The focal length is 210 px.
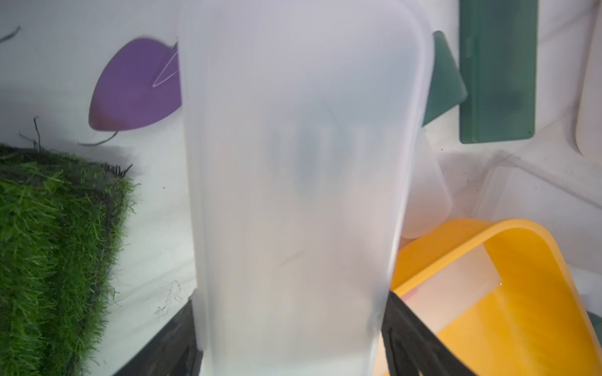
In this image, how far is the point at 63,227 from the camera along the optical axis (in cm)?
19.2

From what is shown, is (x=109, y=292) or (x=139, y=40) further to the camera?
(x=109, y=292)

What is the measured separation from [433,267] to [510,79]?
213mm

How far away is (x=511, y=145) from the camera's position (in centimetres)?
26.1

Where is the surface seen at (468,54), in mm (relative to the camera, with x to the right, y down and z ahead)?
(189, -135, 231)

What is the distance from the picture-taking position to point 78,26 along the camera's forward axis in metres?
0.20

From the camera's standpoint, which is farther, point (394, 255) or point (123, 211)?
point (123, 211)

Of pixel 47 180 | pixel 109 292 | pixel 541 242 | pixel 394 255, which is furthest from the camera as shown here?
pixel 109 292

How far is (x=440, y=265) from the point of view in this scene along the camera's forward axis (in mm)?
183

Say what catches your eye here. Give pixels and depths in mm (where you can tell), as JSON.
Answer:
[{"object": "frosted clear pencil case", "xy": [293, 182]}, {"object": "purple trowel", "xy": [137, 87], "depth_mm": 207}]

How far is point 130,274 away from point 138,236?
0.136 ft

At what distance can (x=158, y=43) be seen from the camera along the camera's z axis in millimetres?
208

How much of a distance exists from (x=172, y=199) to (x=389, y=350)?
0.23 metres

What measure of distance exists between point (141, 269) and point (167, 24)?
241 millimetres

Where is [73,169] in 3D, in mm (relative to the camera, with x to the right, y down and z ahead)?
(-207, -14, 195)

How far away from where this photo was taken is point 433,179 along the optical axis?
0.830ft

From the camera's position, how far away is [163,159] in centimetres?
22.3

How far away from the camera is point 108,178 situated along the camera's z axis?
0.669ft
